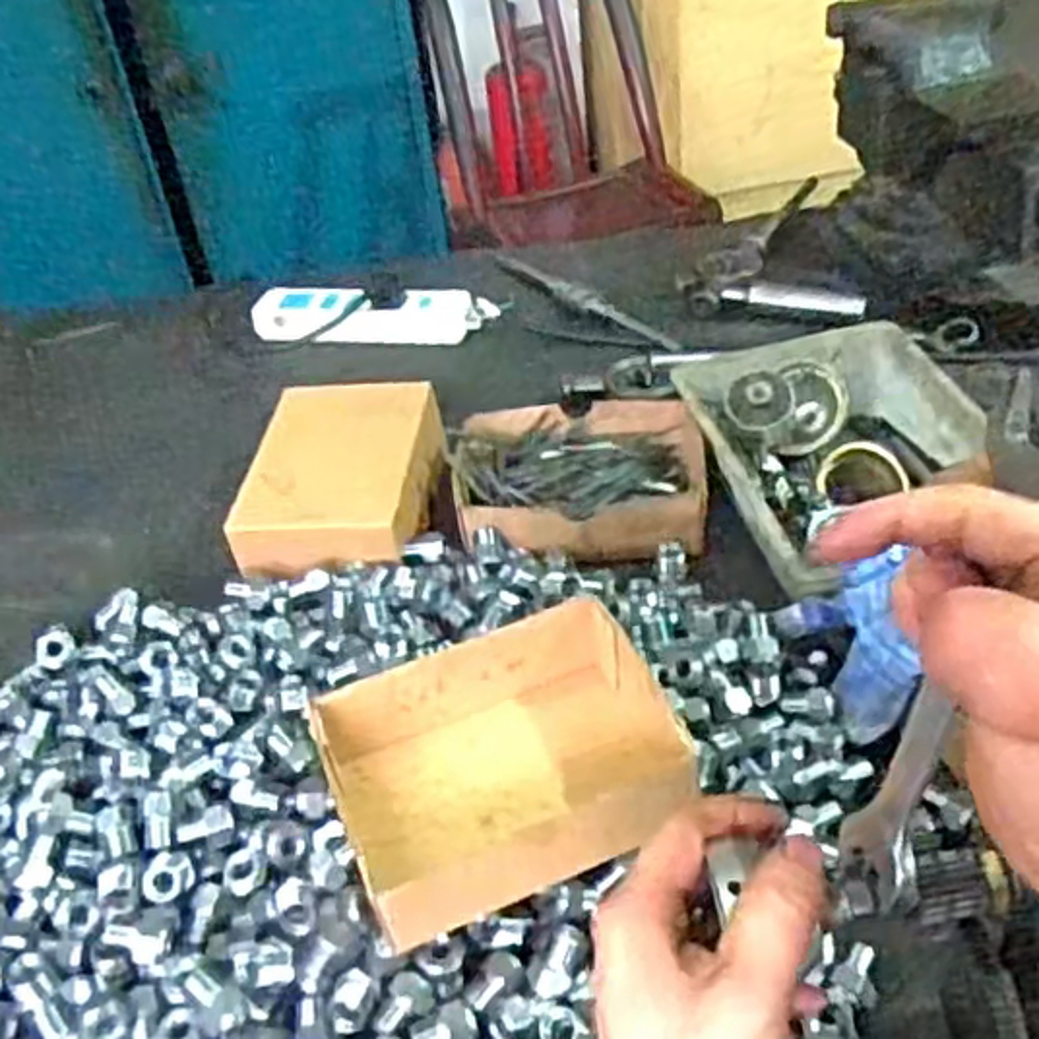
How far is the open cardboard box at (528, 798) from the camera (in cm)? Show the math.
Endpoints: (346, 833), (666, 695)
Actual size: about 17.0 cm
Size in pixels = sqrt((666 - 346)^2 + (833 - 695)^2) = 348 px
Focal length: about 1100 px
Distance from the camera = focal length * actual size / size in pixels = 1100 * 17.0 / 348 = 53.7 cm
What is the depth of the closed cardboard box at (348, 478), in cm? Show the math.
Endpoints: (243, 478), (438, 478)
Actual size: about 13.9 cm
Size in pixels = 438 - 243 = 195 px
Distance from the camera = focal length * actual size / size in pixels = 1100 * 13.9 / 195 = 78.4 cm
